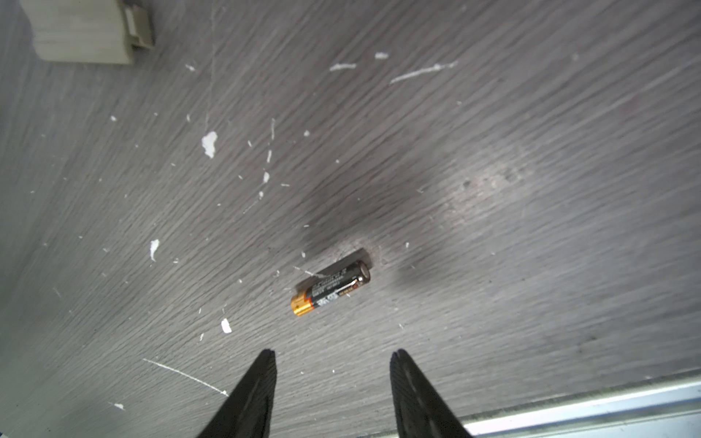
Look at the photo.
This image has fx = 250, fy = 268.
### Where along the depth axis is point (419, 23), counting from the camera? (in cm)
Approximately 7.8cm

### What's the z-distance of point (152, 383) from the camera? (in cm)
Approximately 20.4cm

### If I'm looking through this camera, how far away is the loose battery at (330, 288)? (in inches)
Approximately 4.7in

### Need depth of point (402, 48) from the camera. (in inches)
Approximately 3.2in

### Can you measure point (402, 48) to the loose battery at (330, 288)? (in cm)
Approximately 9.6cm

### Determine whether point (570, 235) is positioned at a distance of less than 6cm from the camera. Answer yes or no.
No

